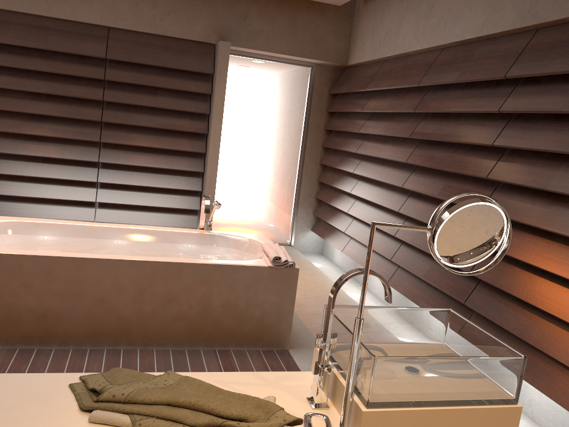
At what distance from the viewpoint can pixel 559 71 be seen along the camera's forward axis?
102 inches

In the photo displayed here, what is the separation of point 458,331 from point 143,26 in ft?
14.3

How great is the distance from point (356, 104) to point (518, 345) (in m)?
2.92

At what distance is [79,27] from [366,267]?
15.1 ft

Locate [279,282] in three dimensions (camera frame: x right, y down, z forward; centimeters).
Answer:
(-3, 39, 309)

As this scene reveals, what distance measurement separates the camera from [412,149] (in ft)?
13.2

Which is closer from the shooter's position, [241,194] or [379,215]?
[379,215]

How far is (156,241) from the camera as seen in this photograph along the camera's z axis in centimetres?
365

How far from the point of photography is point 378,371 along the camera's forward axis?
1.20 metres

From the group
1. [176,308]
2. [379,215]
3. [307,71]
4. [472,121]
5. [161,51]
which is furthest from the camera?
[307,71]

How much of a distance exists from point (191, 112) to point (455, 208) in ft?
14.4

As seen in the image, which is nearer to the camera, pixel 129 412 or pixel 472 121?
pixel 129 412

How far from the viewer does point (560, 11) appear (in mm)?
2717

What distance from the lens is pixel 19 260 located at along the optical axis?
2.71 metres

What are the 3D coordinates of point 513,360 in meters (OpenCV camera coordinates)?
(0.55, 0.35, 1.29)

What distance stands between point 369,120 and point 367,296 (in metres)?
1.58

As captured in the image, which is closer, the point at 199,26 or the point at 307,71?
the point at 199,26

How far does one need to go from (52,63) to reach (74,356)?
3.05m

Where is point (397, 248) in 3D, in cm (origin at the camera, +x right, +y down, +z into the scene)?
(87, 27, 413)

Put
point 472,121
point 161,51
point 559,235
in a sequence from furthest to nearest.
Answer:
point 161,51 > point 472,121 > point 559,235

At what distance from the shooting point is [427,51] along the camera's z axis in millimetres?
4144

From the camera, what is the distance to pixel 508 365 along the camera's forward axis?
1.28 m

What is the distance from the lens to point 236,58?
18.0 ft
